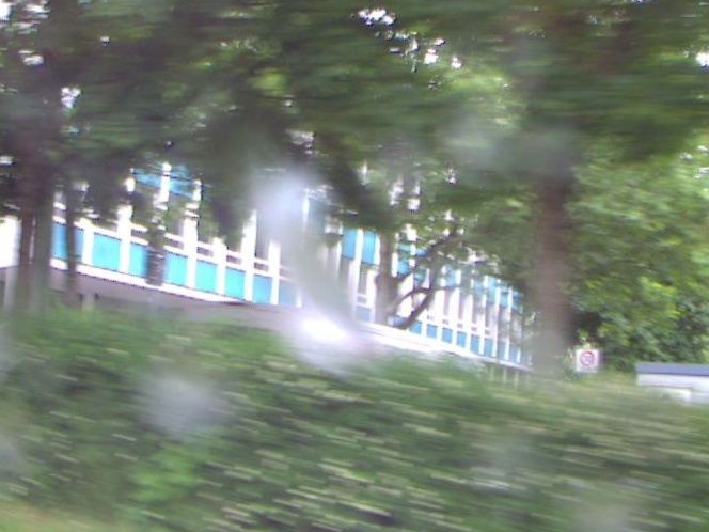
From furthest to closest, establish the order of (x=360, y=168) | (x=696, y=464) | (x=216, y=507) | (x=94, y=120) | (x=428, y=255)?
(x=428, y=255)
(x=360, y=168)
(x=94, y=120)
(x=216, y=507)
(x=696, y=464)

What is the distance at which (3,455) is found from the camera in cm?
801

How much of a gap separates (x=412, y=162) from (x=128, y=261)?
88.1 ft

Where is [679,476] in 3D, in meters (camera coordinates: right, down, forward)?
(1.65, 1.05, 5.53)

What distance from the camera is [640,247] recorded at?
2239cm

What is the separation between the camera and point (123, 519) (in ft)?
22.7

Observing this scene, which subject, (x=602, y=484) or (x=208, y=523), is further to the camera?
(x=208, y=523)

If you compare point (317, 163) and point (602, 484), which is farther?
point (317, 163)

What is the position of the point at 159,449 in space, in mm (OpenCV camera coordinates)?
(-1337, 1202, 7026)

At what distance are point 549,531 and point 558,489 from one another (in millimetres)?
513

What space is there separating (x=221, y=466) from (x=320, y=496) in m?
0.76

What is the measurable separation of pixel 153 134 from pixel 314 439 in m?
2.56

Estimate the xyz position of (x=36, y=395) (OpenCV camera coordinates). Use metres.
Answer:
(-2.40, 0.93, 7.68)

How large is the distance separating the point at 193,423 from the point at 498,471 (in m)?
2.06

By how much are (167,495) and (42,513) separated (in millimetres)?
1306

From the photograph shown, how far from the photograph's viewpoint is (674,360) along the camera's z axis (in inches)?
1502

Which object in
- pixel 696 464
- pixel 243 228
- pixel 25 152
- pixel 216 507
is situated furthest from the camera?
pixel 243 228

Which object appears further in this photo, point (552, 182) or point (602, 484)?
point (552, 182)

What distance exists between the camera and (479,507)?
6.07 meters

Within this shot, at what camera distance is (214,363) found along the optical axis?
6752mm

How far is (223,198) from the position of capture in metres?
7.50

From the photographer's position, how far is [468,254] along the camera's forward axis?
2187 cm

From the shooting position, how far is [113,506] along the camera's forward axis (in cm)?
723
